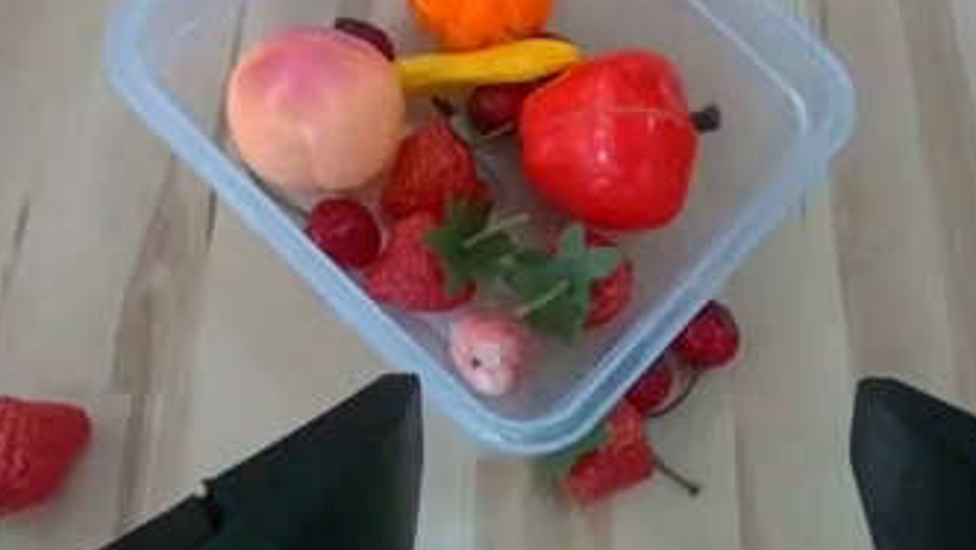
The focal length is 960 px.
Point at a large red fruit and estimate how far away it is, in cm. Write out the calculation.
Pixel: (610, 133)
Edges: (521, 139), (698, 139)
Apparent size = 698 - 521 = 177 px
Physical size ≈ 5.6 cm
Distance from the camera = focal length × physical size / apparent size = 960 × 5.6 / 177 = 30.4 cm
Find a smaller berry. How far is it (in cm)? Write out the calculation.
Pixel: (342, 225)
Edges: (318, 204), (373, 258)
Apparent size = √((373 - 318)² + (258 - 204)²) = 77 px
Physical size ≈ 2.4 cm
Distance from the camera = focal length × physical size / apparent size = 960 × 2.4 / 77 = 29.9 cm
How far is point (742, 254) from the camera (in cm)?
27.2
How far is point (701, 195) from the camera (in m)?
0.357
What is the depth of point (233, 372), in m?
0.295
